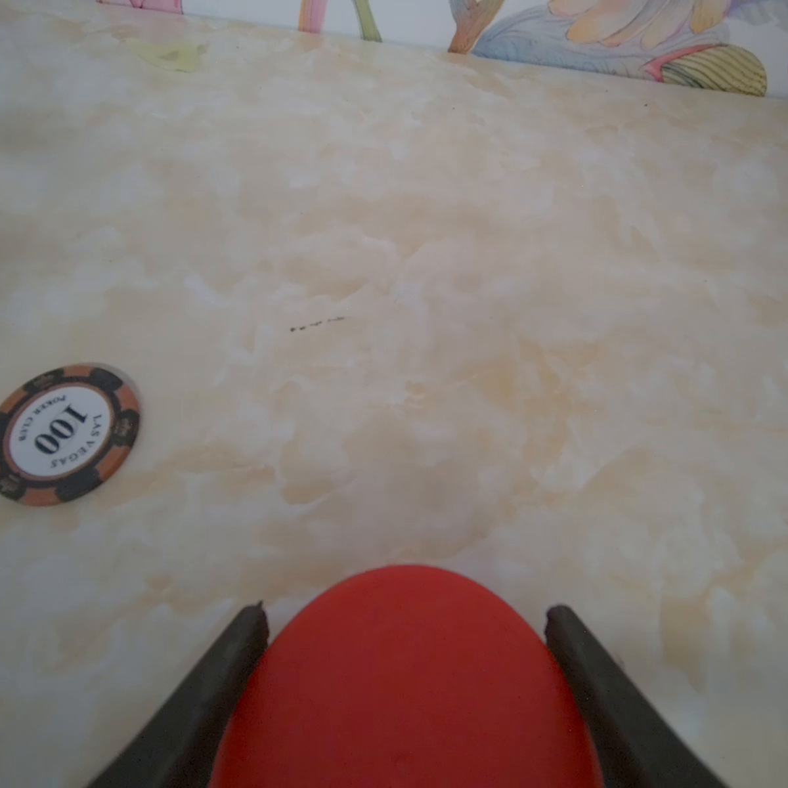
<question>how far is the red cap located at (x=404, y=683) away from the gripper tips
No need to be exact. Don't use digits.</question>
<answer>Two centimetres.</answer>
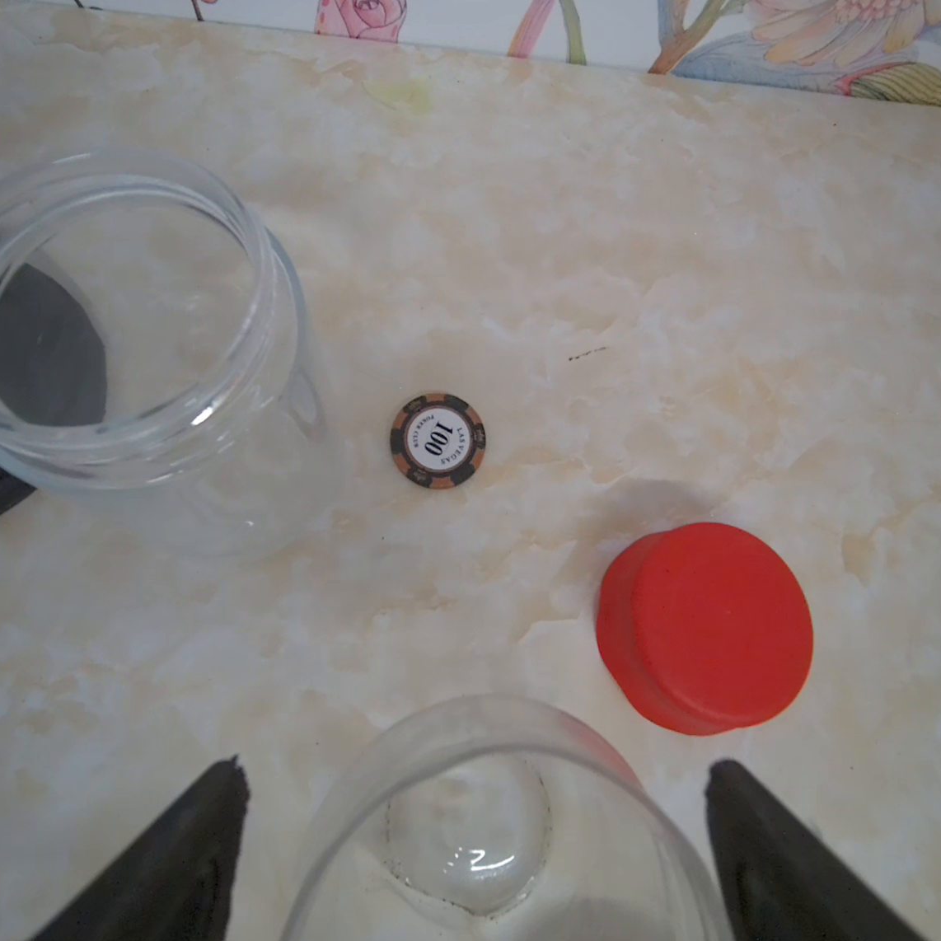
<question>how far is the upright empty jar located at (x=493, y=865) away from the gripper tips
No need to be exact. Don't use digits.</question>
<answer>Eleven centimetres.</answer>
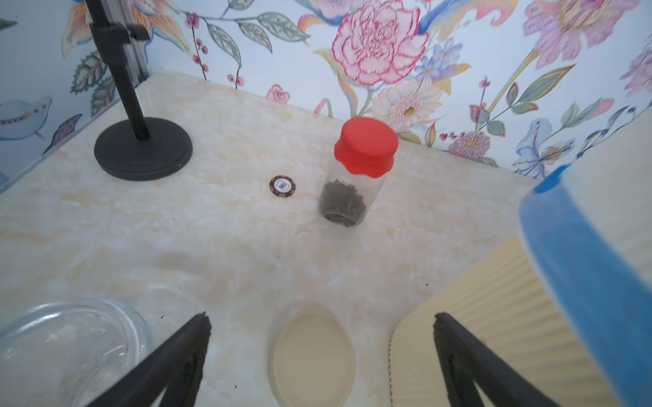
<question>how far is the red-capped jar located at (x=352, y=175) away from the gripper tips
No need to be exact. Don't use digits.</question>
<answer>Eighteen centimetres.</answer>
